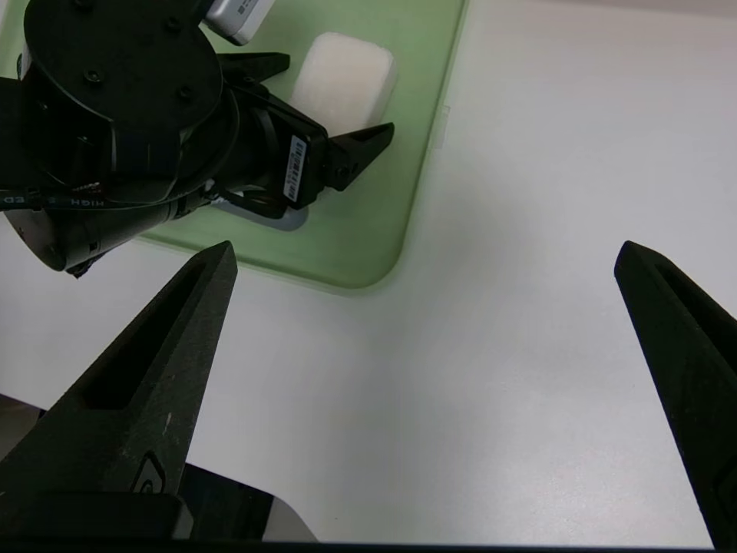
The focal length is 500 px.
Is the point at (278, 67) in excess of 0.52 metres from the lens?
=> no
